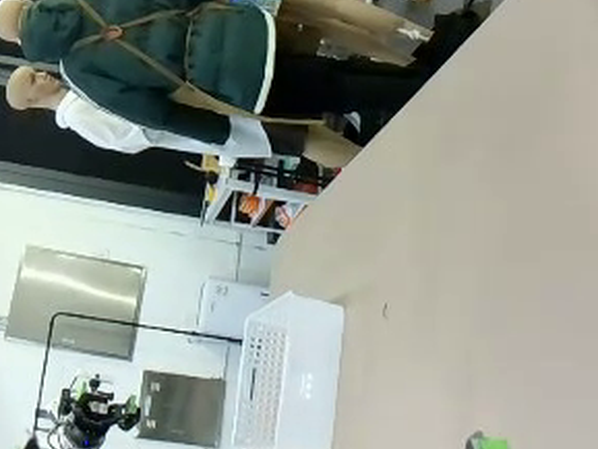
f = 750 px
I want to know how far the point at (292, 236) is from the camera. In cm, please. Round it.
129 centimetres
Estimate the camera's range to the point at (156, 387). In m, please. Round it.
4.34 metres
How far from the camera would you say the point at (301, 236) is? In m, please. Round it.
1.25 metres
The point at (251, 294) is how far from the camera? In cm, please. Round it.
457 centimetres
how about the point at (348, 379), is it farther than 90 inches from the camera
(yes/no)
No
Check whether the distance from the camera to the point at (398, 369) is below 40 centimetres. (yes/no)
No
